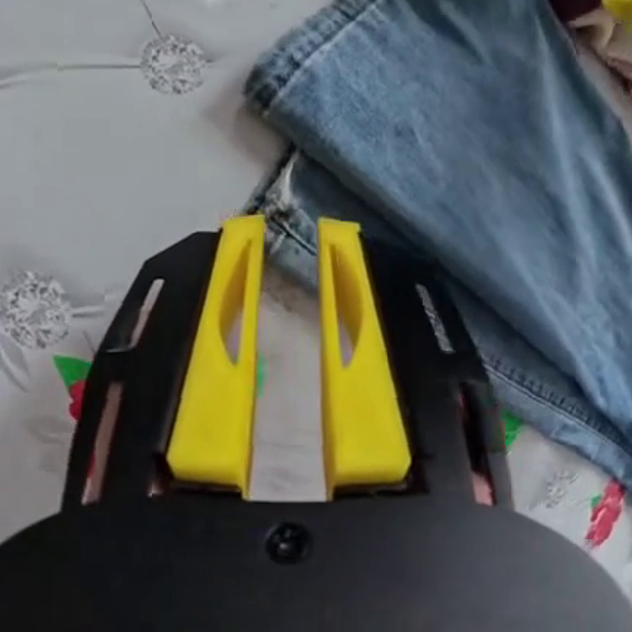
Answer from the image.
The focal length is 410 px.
Is the point at (292,293) nearer to the point the photo was taken from than the point at (606,34)? Return JSON.

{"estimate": true}

How much distance separates the camera from the point at (183,317)? (Unit: cm) Return JSON.

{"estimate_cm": 8.7}

Depth estimate for the point at (450,377), please. (Unit: cm) Return JSON.

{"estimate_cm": 8.1}

